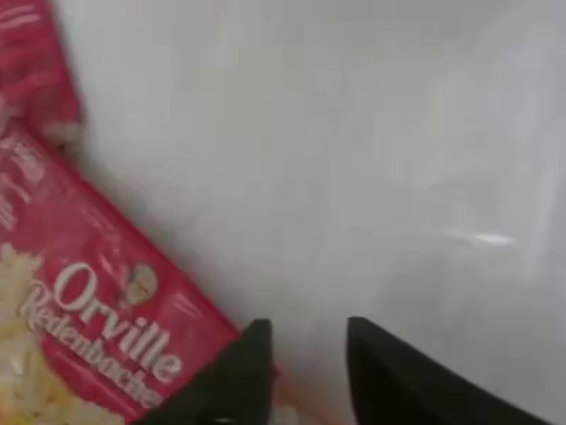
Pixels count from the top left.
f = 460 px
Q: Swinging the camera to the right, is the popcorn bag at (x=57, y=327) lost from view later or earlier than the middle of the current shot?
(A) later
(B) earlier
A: B
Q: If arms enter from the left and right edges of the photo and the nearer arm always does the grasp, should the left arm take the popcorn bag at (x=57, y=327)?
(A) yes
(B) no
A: A
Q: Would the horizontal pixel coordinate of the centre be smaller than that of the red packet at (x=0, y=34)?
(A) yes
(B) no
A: B
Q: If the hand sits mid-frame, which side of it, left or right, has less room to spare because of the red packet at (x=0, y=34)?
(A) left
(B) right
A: A
